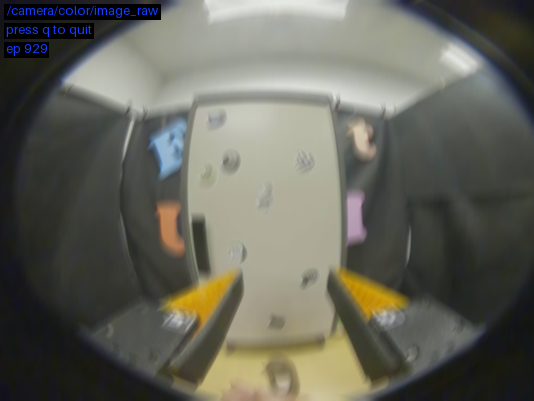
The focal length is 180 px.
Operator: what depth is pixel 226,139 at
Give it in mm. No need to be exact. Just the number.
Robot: 386
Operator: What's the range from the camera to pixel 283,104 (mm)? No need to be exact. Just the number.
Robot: 400
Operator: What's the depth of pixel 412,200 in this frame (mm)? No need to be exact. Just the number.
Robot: 826
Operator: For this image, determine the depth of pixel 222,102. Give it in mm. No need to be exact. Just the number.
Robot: 394
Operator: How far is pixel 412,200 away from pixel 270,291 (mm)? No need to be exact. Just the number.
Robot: 995
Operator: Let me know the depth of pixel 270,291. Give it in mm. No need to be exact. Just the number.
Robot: 368
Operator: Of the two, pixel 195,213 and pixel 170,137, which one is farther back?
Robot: pixel 170,137
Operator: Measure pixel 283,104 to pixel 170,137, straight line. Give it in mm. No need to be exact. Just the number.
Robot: 895
